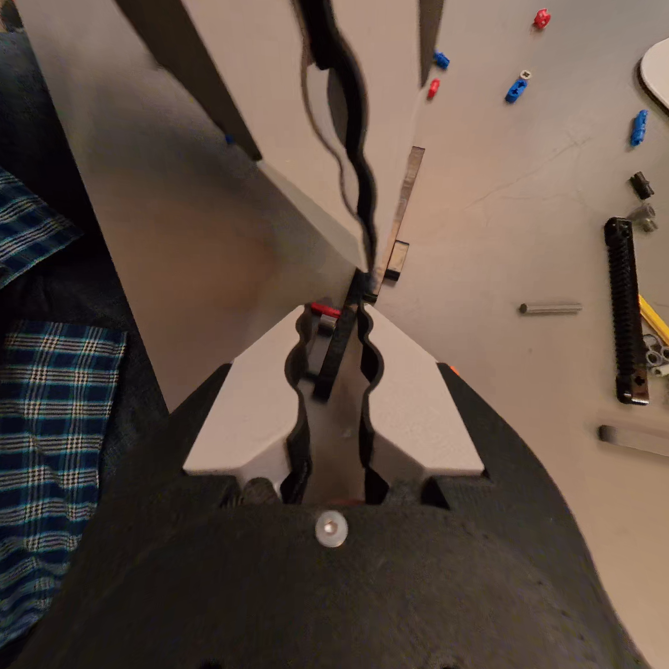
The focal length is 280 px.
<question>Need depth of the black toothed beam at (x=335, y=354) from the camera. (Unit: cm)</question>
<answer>14.7 cm</answer>
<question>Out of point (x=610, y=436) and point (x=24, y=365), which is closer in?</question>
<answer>point (x=610, y=436)</answer>
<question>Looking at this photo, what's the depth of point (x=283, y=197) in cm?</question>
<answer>17.2 cm</answer>
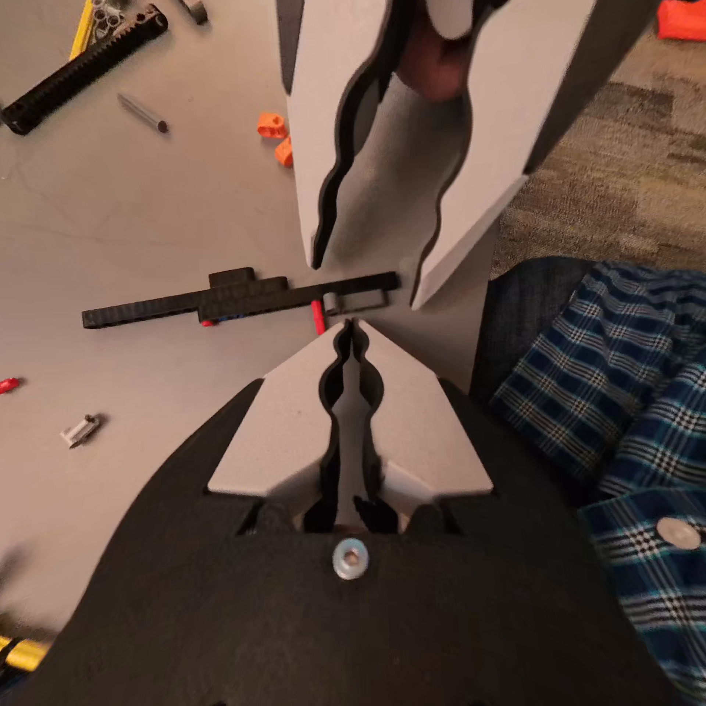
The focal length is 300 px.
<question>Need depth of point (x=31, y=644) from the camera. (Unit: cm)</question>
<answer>13.1 cm</answer>
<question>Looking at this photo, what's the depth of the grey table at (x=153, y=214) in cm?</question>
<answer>16.0 cm</answer>
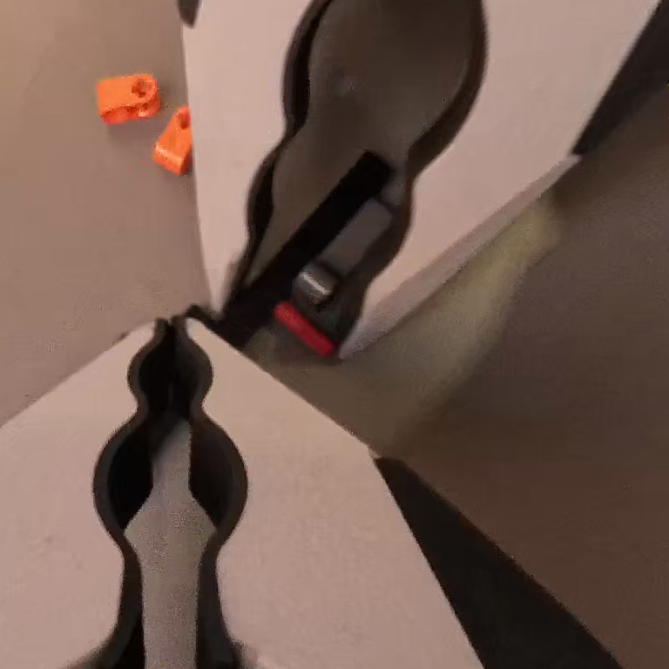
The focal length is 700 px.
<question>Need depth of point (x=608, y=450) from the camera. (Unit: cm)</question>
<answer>18.3 cm</answer>
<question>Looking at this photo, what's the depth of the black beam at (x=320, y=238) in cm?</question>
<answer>18.0 cm</answer>
